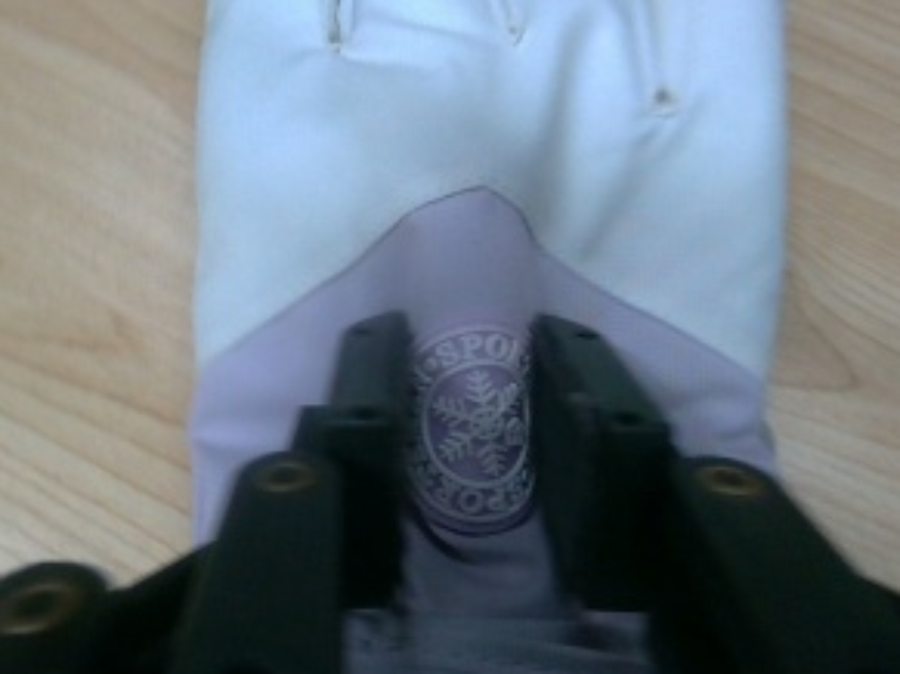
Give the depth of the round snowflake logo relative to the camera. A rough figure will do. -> 95 millimetres.
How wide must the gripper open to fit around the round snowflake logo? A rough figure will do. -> 16 millimetres.
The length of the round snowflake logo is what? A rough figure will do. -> 29 millimetres.
